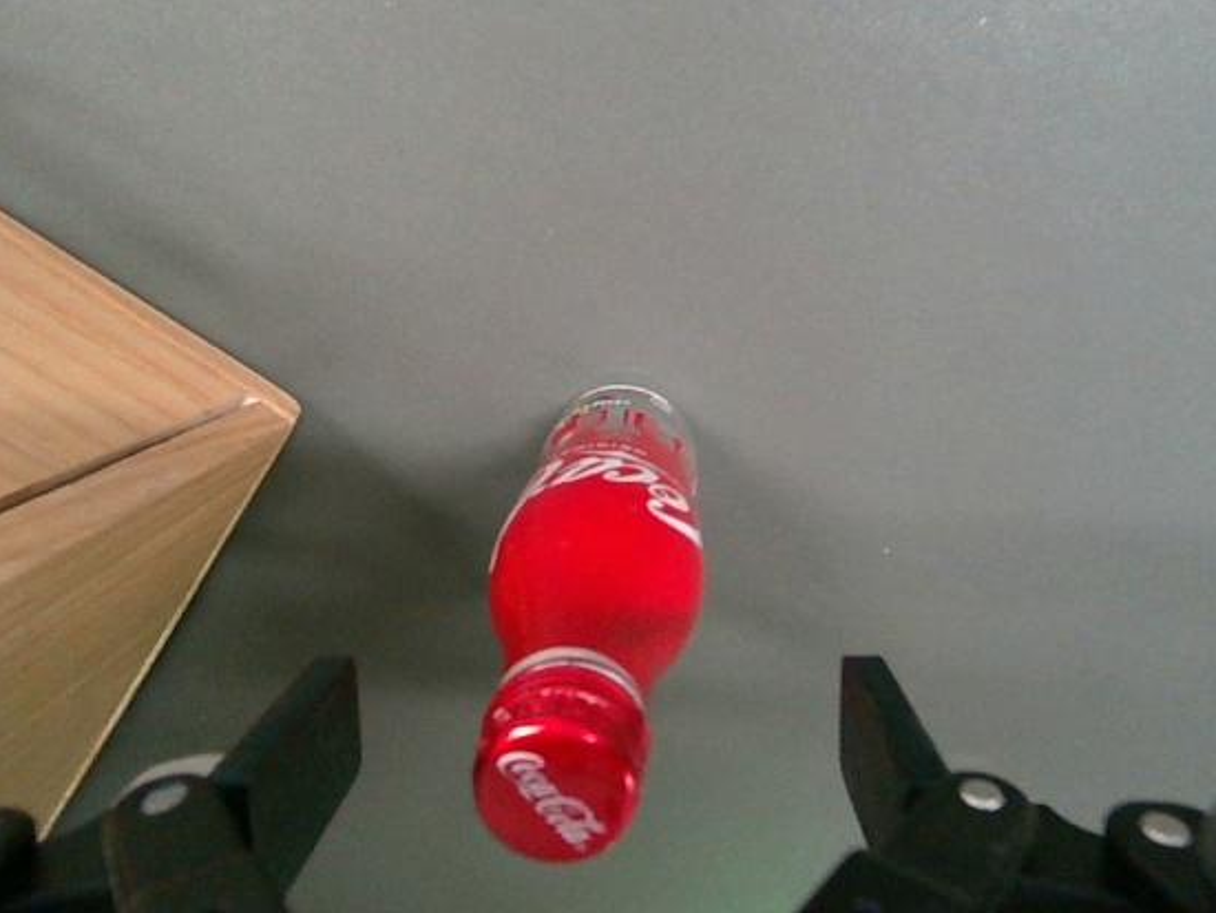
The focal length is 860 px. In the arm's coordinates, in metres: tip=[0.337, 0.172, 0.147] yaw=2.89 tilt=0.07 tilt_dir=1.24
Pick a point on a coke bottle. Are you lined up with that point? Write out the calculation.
Coke bottle: at (591, 582)
Going straight down, the gripper lands at: (589, 676)
Offset right in the image ≈ -0.001 m
Offset up in the image ≈ 0.004 m
Image right, in the arm's axes = (cos(yaw), sin(yaw)) = (cos(2.89), sin(2.89)) = (-0.969, 0.249)
Image up, in the arm's axes = (-sin(yaw), cos(yaw)) = (-0.249, -0.969)
Move = offset right × image right + offset up × image up = -0.001 × (-0.969, 0.249) + 0.004 × (-0.249, -0.969) = (0.000, -0.004) m
Target = tip + move = (0.337, 0.172) + (0.000, -0.004) = (0.337, 0.168) m
Length of the move = √(0.000² + (-0.004)²) = 0.004 m
Lined up (within 0.02 m)? 0.004 < 0.02, so yes
